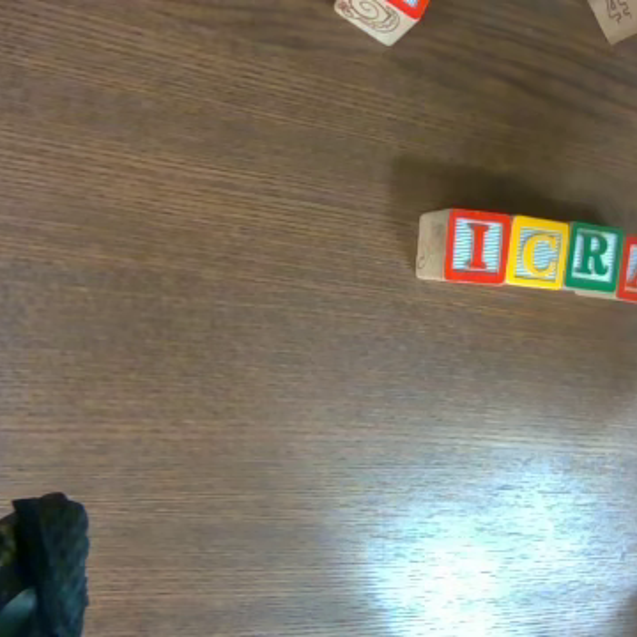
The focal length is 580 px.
How far does the hand have to reach forward to get level with the yellow block seen at [538, 237]? (in inches) Return JSON.
=> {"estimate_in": 6.8}
how far left or right do the fingers have to go to be in line with the yellow block seen at [538, 237]
(in inches) Return JSON. Positive means right.
=> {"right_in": 2.9}
